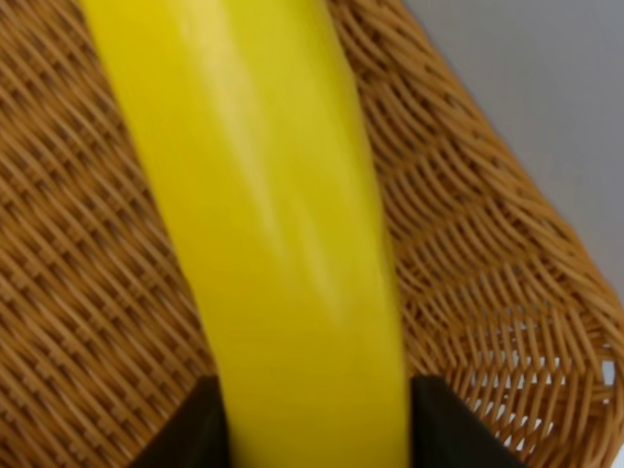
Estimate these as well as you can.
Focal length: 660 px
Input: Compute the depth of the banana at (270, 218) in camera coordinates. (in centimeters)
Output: 8.2
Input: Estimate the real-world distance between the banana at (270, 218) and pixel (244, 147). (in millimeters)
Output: 9
